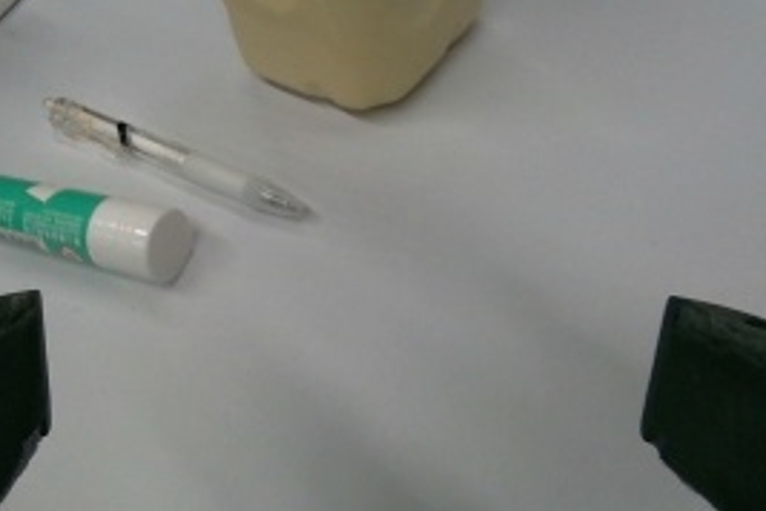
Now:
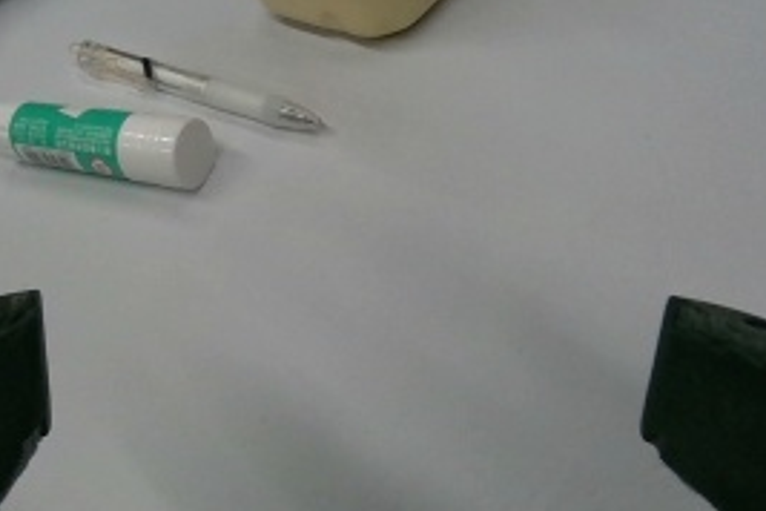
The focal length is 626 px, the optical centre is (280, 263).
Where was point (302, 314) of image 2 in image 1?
[282, 438]
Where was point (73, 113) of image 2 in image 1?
[42, 195]
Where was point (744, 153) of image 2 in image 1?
[761, 270]
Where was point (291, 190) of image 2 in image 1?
[273, 286]
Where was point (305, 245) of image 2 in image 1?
[287, 354]
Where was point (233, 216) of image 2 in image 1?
[211, 314]
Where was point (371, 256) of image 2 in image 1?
[357, 372]
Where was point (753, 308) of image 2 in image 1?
out of view
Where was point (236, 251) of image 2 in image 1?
[214, 356]
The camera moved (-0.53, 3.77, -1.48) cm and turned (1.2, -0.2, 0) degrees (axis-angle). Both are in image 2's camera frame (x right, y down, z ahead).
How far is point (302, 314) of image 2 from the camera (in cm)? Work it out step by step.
Match in image 1: (282, 438)
Lens distortion: small
Without the rotation = (282, 438) rotated by (-1.2, 0.2, 0) degrees = (284, 452)
Shift in y = 452 - 314 = 138 px
Pixels from centre = 452 - 263 = 189 px
Depth = (focal length * move down - pixels from centre * move ahead) / shift = (626 * 3.77 - 189 * (-1.48)) / 138 = (2360.02 - (-279.72)) / 138 = 2639.74 / 138 = 19.1 cm
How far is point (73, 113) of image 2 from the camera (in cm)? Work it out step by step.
Match in image 1: (42, 195)
Lens distortion: small
Without the rotation = (42, 195) rotated by (-1.2, 0.2, 0) degrees = (45, 208)
Shift in y = 208 - 113 = 95 px
Pixels from centre = 208 - 263 = -55 px
Depth = (focal length * move down - pixels from centre * move ahead) / shift = (626 * 3.77 - (-55) * (-1.48)) / 95 = (2360.02 - 81.4) / 95 = 2278.62 / 95 = 24.0 cm
